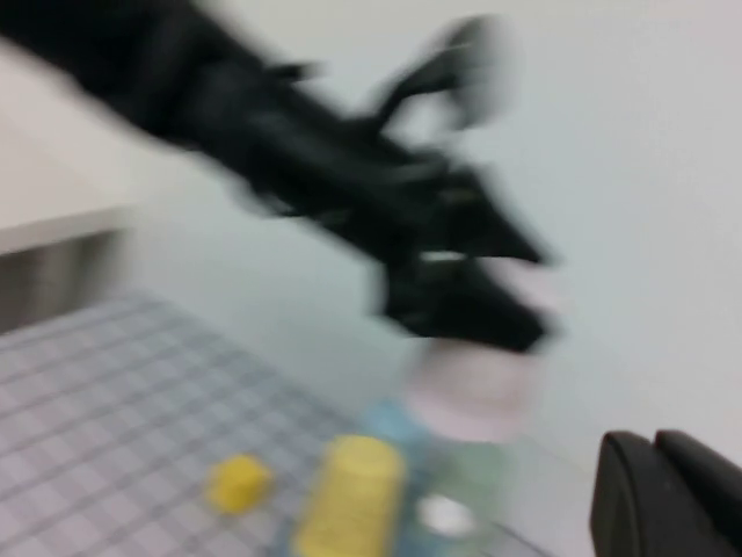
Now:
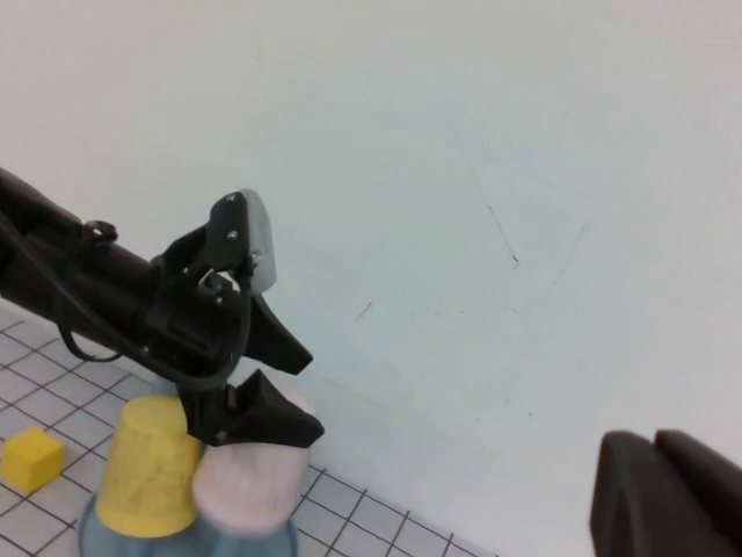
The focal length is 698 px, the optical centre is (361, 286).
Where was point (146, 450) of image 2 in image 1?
[352, 489]
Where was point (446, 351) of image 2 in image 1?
[661, 422]
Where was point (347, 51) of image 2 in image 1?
[574, 107]
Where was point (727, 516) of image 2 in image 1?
on the gripper
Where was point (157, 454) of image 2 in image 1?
[361, 494]
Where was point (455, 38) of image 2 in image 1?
[696, 95]
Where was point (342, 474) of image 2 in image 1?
[532, 537]
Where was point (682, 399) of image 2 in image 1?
out of view
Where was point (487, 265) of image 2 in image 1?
[717, 334]
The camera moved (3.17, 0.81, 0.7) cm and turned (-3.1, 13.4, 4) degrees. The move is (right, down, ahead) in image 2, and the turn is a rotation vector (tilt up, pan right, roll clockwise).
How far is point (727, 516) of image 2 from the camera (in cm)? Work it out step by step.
Same point in image 1: it moves with the camera, so can't triangulate
Estimated depth ~ 8.6 cm
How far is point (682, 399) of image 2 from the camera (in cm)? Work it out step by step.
Same point in image 1: out of view, so can't triangulate
Estimated depth ~ 50.7 cm
